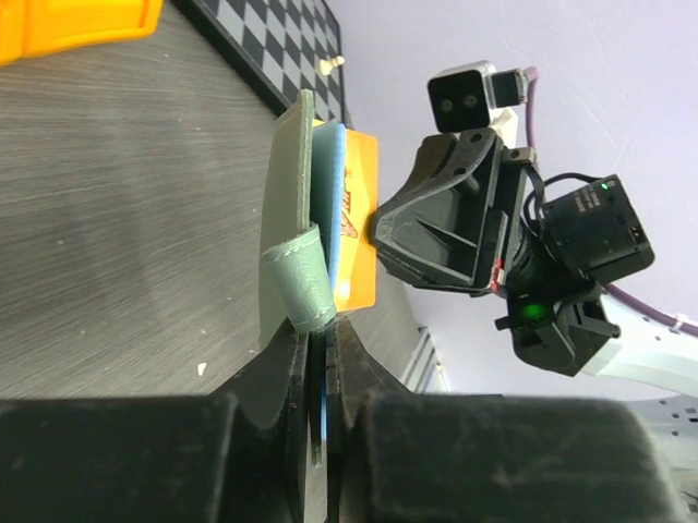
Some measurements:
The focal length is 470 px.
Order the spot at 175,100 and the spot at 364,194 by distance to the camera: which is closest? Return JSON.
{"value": "spot at 364,194"}
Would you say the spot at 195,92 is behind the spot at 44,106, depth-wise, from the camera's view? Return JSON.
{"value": true}
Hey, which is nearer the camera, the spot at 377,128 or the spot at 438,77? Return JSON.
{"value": "spot at 438,77"}
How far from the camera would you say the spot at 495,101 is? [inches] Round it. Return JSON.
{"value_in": 13}
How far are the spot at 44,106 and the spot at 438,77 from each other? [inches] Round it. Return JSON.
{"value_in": 10}
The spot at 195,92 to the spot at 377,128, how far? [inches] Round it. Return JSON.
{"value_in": 17}
